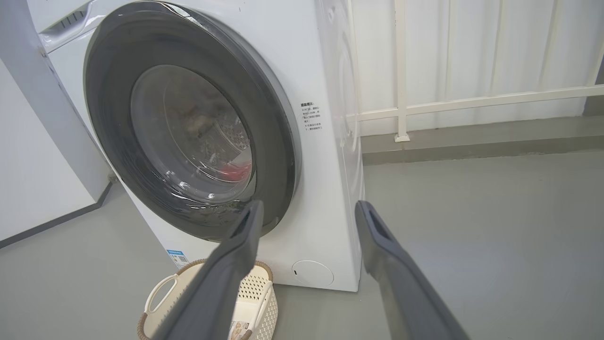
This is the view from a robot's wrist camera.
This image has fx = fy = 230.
Point (155,65) has a depth from the camera of 381 mm.
Between point (366,131) and point (234,80), the one lying at greater depth is point (366,131).
Depth comparison of point (341,267) and point (531,177): the farther is point (531,177).
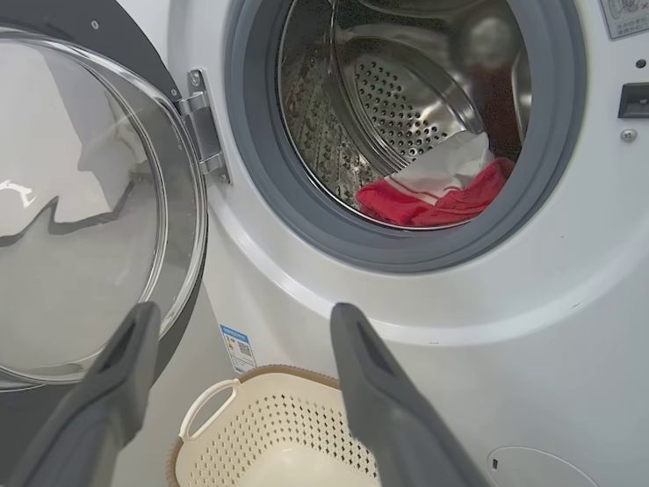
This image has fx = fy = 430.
Point (307,136) has a depth from the camera of 584 mm.
Between point (370,98) and point (424,371), the one lying at greater depth is point (370,98).
Depth comparison of point (325,459) and point (125,182): the farther is point (325,459).
